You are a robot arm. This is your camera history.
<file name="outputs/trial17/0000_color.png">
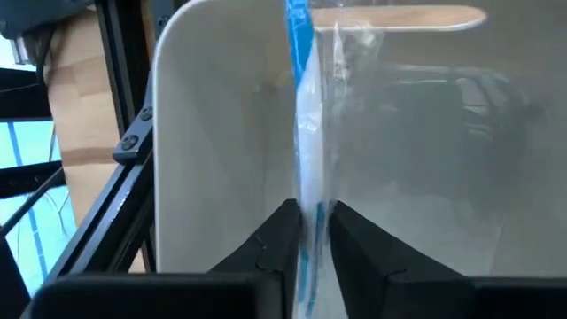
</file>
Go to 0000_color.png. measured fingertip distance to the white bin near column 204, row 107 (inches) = 2.6
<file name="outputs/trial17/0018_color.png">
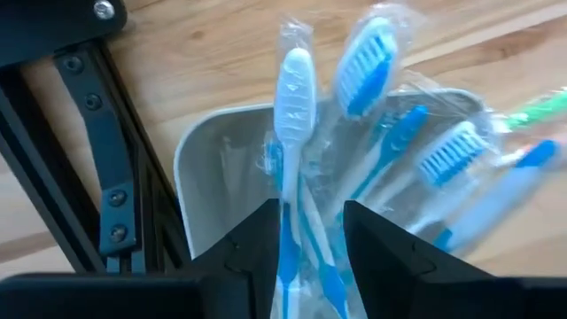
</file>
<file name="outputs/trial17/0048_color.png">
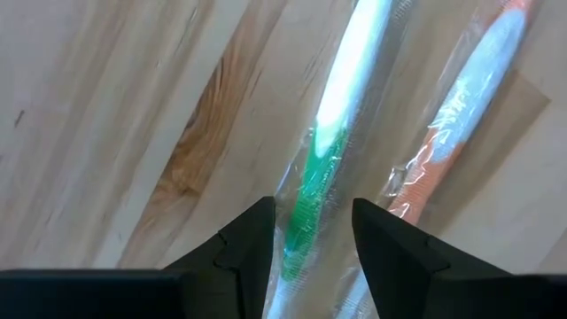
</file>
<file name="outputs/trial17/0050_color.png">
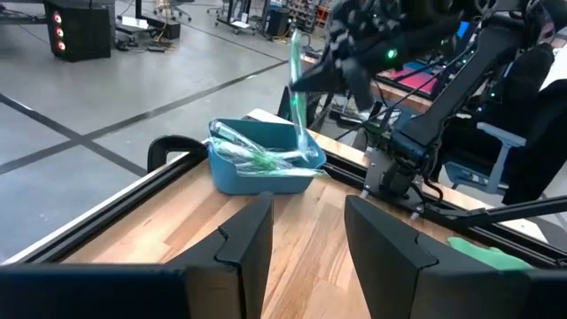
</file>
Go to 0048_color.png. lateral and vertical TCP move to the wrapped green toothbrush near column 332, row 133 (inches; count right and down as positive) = [0.3, -1.1]
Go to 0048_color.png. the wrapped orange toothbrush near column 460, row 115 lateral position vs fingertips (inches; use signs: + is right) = 2.4
